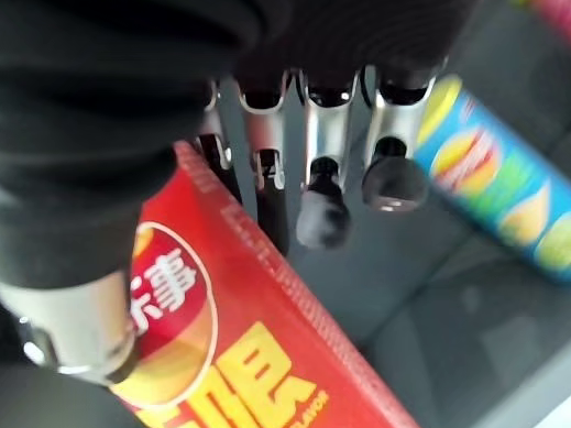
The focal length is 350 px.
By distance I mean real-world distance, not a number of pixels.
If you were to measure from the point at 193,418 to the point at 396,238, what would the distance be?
0.438 metres

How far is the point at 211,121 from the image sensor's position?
12.8cm

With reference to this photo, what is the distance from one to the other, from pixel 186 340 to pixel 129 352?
15mm

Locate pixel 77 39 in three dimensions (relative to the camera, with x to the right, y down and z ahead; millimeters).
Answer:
(-23, -19, 40)

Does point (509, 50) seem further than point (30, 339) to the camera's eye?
Yes

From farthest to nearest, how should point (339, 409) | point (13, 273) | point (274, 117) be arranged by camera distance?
1. point (274, 117)
2. point (339, 409)
3. point (13, 273)

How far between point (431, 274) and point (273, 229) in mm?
409

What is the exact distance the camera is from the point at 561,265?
0.960ft

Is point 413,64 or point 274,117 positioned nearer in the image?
point 413,64

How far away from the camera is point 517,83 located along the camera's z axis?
44.3 centimetres

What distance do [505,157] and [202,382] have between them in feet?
0.907

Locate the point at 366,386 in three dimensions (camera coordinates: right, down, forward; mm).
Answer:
(26, 55, 105)

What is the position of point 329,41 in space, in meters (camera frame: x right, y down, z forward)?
(0.008, -0.031, 0.066)

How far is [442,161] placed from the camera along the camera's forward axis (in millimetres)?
271

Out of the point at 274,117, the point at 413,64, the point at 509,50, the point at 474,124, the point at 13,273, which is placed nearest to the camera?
the point at 13,273

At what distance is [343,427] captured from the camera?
0.097 metres

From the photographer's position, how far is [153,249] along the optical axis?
0.097 meters

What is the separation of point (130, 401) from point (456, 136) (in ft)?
0.871

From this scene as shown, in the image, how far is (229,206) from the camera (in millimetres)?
110

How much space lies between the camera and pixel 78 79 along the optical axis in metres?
0.043

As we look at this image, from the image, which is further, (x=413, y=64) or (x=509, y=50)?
(x=509, y=50)

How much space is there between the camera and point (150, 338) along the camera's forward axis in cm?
9.4

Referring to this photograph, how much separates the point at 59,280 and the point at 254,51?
0.174 feet
